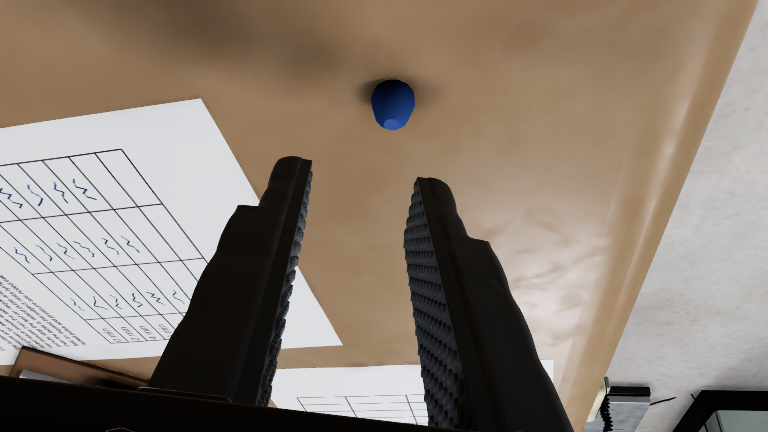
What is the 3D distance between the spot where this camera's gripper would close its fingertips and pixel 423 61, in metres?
0.069

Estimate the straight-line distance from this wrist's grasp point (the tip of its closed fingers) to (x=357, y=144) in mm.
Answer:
76

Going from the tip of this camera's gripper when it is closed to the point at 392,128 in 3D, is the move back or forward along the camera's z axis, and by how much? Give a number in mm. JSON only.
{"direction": "forward", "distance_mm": 40}

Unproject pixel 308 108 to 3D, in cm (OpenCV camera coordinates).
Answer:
(-3.1, -4.5, 26.5)

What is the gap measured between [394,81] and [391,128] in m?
0.019

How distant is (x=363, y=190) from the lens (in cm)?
30.3

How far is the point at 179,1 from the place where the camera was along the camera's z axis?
229mm

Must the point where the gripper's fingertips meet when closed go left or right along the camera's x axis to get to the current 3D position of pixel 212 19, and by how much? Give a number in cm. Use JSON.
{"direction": "left", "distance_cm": 5.5}

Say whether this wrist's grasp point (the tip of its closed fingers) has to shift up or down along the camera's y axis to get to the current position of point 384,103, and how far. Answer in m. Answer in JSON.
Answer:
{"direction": "up", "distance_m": 0.039}

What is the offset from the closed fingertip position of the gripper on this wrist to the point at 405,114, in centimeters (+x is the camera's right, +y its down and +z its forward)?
(1.6, -3.5, 3.8)

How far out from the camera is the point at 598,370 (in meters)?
0.444

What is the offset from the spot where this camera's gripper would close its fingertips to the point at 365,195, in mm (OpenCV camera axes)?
(-1, -5, 98)

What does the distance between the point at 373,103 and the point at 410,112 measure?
0.049ft

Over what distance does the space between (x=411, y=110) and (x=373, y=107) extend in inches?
0.59

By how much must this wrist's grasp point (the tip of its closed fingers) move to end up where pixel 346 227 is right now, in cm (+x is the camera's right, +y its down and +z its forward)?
(-1.1, 1.1, 11.8)

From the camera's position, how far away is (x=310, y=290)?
1.224 feet

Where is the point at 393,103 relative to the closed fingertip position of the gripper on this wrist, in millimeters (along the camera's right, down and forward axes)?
(12, -39, 36)

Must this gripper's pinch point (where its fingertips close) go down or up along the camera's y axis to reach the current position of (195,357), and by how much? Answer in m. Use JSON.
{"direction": "down", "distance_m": 0.027}

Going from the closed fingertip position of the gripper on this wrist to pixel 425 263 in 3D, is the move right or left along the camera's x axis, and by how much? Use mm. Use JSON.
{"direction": "right", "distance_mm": 19}

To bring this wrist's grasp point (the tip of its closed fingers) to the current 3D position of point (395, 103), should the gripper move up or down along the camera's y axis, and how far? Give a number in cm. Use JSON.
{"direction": "up", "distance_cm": 3.9}
